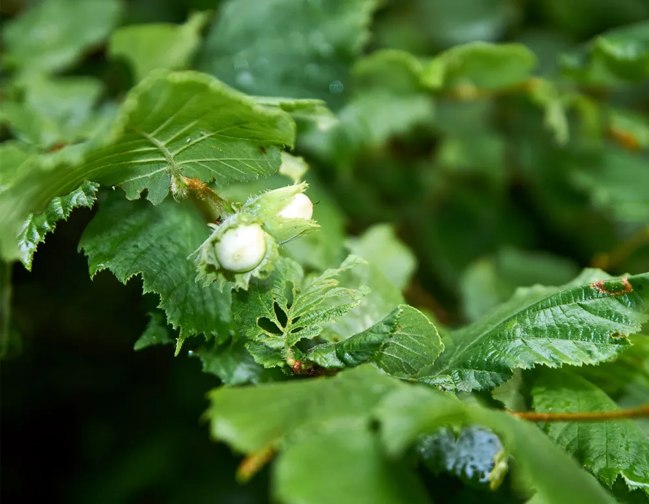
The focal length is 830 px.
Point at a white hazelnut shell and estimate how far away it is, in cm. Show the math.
Position in the image: (241, 248)
Edges: (220, 264), (263, 231)
Apparent size = sqrt((263 - 220)^2 + (264 - 231)^2) = 54 px
Physical size ≈ 1.5 cm
Depth = focal length * physical size / apparent size = 830 * 1.5 / 54 = 23.1 cm
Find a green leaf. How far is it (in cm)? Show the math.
Position in the image: (294, 408)
Edges: (211, 424), (400, 383)
Apparent size = sqrt((400 - 211)^2 + (424 - 383)^2) = 193 px
Physical size ≈ 4.7 cm
Depth = focal length * physical size / apparent size = 830 * 4.7 / 193 = 20.2 cm
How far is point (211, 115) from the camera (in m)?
0.235
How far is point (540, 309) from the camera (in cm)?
25.8
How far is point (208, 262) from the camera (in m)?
0.238
